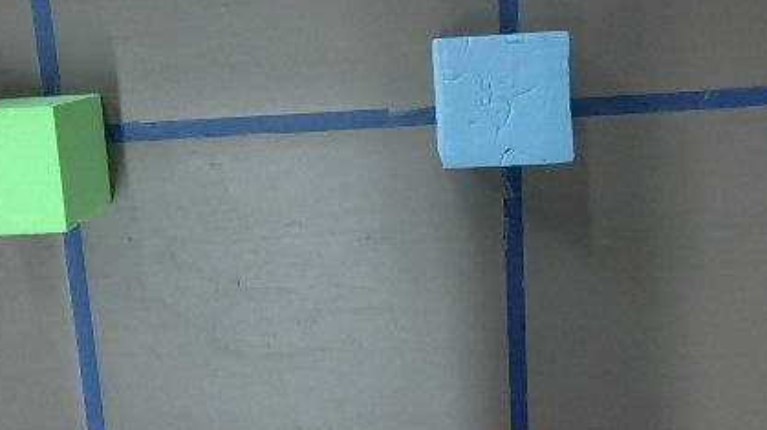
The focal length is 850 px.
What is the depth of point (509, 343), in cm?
47.0
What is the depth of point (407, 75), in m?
0.444
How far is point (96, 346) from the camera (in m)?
0.478
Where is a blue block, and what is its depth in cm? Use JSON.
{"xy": [502, 86], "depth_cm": 38.4}
